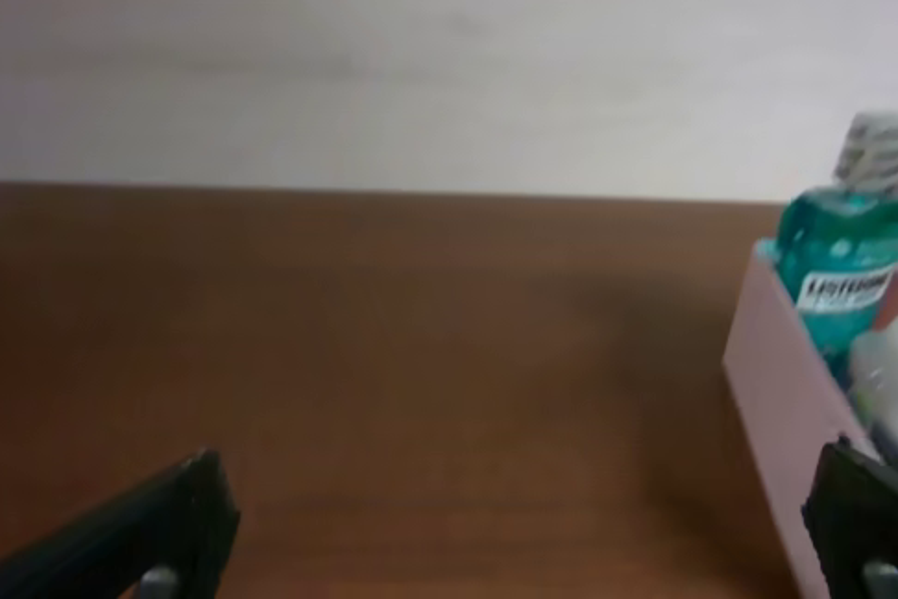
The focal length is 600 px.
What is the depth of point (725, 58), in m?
0.57
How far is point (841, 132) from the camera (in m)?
0.60
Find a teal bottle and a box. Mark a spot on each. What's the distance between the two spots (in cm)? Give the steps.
Teal bottle: at (850, 222), depth ≈ 30.5 cm
Box: at (789, 398), depth ≈ 29.8 cm
Gap in the image plane ≈ 9.5 cm
Depth gap = 30.5 - 29.8 = 0.7 cm
Straight-line distance = √(gap in the image plane² + depth gap²) = √(9.5² + 0.7²) = 9.5 cm
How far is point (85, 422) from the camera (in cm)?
34.2
